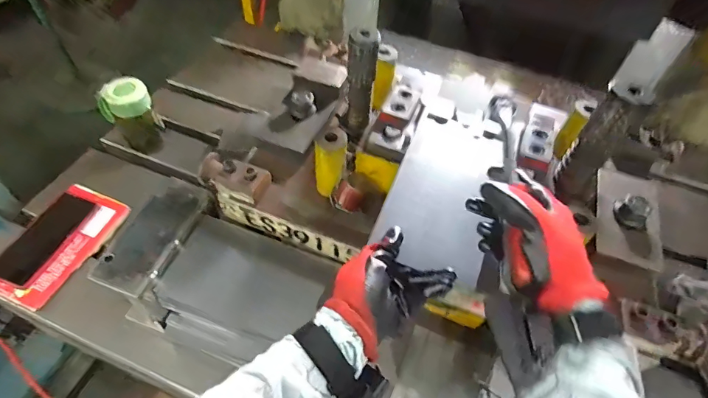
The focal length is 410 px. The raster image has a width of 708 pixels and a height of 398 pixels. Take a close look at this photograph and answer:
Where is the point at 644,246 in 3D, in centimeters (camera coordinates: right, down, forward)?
(37.5, 6.1, 53.5)

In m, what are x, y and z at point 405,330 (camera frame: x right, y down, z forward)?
(0.076, 0.192, 0.604)

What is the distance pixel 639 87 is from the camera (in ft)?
1.420

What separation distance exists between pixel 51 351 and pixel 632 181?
5.234ft

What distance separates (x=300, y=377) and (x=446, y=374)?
31.3 cm

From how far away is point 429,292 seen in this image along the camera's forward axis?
0.415 metres

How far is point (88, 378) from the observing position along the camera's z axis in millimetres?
1400

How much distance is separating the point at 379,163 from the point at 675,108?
2.278 ft

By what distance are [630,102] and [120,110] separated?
73.2 centimetres

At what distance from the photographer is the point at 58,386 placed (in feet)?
4.400

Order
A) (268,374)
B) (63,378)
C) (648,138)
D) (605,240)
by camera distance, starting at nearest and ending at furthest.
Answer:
(268,374)
(605,240)
(648,138)
(63,378)

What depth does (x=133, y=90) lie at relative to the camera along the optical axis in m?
0.711

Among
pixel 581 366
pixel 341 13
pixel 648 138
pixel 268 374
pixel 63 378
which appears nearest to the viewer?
pixel 581 366

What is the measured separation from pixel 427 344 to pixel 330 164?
0.293 metres

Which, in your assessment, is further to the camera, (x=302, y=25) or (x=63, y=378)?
(x=63, y=378)

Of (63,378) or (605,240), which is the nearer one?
(605,240)

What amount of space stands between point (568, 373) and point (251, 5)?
47.96 inches

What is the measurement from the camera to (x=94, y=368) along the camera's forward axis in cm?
141.2

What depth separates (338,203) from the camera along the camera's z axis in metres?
0.555

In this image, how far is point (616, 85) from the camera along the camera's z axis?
442 millimetres

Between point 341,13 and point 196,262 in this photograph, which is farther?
point 341,13

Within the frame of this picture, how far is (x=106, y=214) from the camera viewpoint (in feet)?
2.229

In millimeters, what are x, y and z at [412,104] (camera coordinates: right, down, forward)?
(79, -128, 558)
